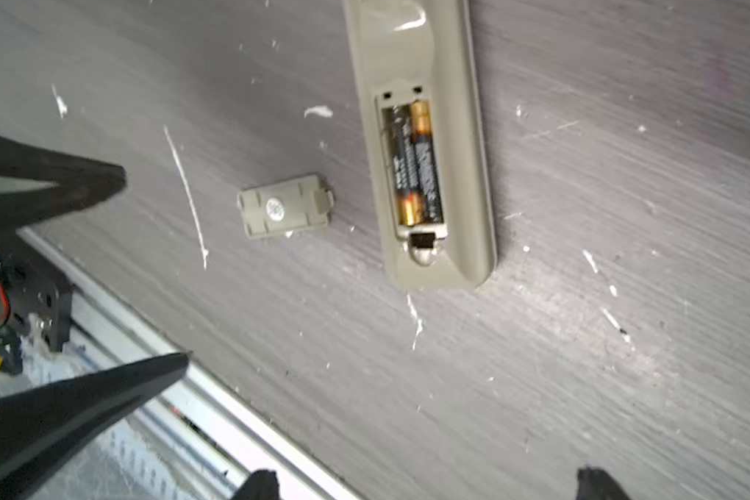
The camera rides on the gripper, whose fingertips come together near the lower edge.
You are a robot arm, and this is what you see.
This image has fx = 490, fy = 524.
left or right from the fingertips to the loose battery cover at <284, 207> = left
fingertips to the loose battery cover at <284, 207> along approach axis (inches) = 6.6
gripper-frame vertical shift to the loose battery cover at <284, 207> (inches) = down 1.0
